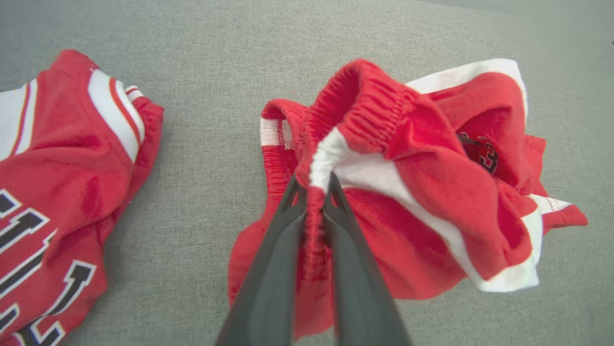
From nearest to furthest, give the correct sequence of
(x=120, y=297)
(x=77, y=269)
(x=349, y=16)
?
(x=77, y=269) → (x=120, y=297) → (x=349, y=16)

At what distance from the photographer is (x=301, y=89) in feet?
0.738

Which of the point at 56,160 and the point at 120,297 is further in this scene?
the point at 120,297

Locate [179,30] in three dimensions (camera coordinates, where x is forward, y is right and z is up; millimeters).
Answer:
(233, -129, 137)

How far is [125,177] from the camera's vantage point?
0.135m

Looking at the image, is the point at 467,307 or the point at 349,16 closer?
the point at 467,307

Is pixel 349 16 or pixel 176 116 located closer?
pixel 176 116

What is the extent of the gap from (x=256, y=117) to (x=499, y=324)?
274 mm

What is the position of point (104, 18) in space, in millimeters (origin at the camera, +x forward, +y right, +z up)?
(231, -211, 153)

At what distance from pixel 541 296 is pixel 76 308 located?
1.173ft

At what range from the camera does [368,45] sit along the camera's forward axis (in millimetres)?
263

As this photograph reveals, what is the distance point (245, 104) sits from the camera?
210mm

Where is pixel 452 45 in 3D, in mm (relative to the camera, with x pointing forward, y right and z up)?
(290, 184, 151)

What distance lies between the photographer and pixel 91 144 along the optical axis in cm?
12.3

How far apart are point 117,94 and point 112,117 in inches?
0.82

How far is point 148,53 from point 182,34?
3.8 centimetres

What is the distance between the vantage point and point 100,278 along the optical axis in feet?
0.425

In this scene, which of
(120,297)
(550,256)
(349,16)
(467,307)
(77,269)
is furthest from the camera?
(349,16)

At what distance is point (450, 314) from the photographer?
183 mm

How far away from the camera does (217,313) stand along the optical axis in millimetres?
158

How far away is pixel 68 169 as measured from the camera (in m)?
0.125

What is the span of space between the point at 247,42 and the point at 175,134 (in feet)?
0.394

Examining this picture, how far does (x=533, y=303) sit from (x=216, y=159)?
307 millimetres
